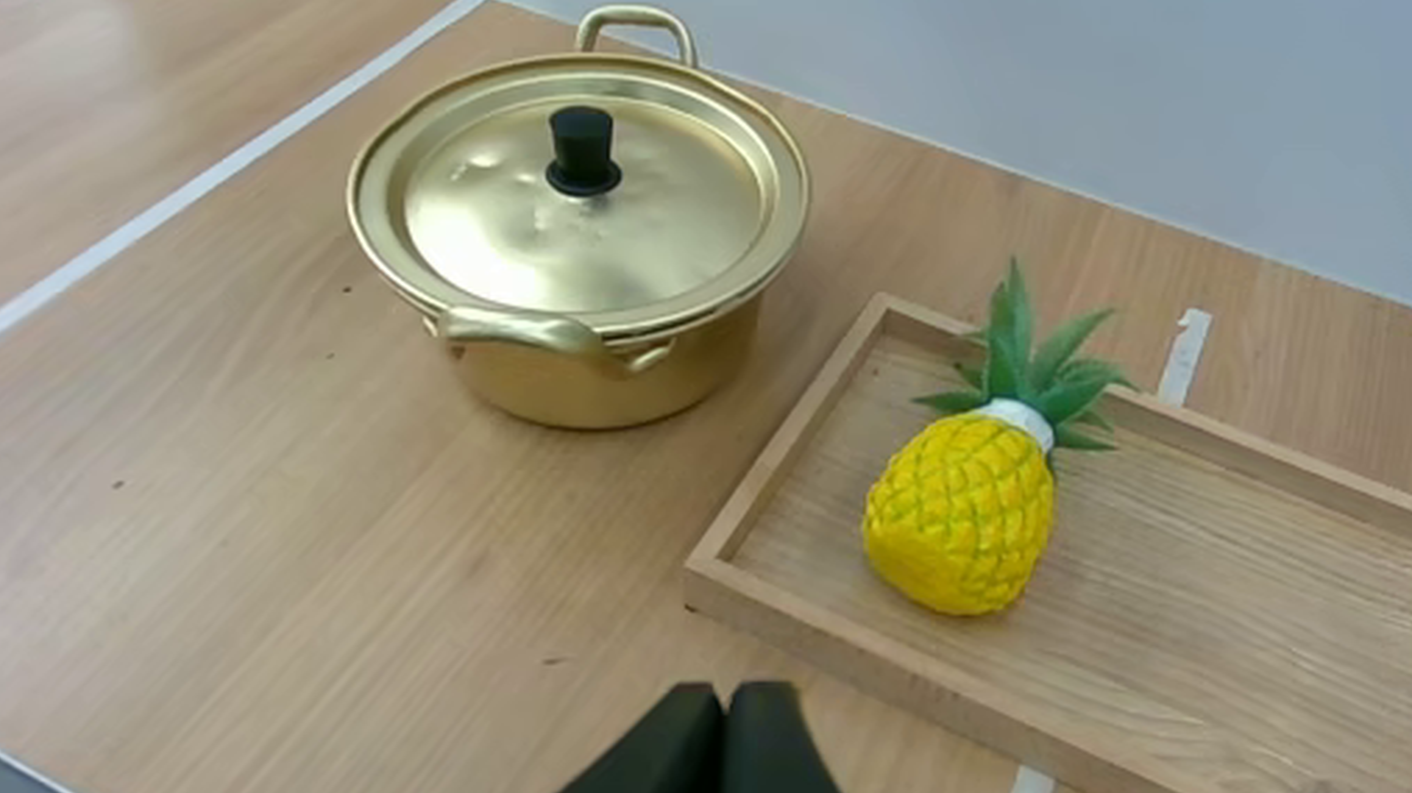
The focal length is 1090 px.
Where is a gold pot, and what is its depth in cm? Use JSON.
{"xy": [583, 215], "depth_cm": 39.6}
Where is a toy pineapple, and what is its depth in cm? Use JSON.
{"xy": [962, 502], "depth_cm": 34.1}
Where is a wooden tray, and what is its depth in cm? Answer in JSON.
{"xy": [1246, 649], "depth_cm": 38.2}
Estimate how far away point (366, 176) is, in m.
0.407
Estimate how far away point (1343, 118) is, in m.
0.480
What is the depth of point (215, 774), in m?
0.328
